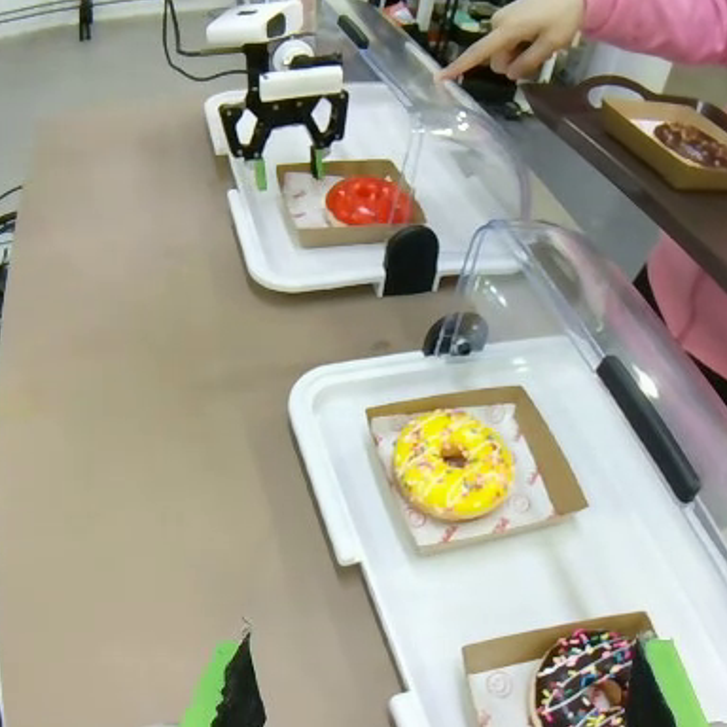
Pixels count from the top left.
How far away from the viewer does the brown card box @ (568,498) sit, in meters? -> Estimated at 0.521 meters.
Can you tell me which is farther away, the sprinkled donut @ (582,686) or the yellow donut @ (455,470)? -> The yellow donut is the farther one.
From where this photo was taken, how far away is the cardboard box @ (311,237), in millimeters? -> I'd estimate 671 millimeters.
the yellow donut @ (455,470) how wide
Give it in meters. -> 0.094 meters, roughly.
